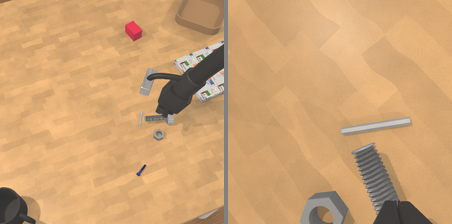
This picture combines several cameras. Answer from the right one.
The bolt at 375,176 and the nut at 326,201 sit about 4 centimetres from each other.
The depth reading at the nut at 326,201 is 13 centimetres.
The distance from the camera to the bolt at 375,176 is 11 centimetres.
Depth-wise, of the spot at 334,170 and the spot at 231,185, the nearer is the spot at 334,170.
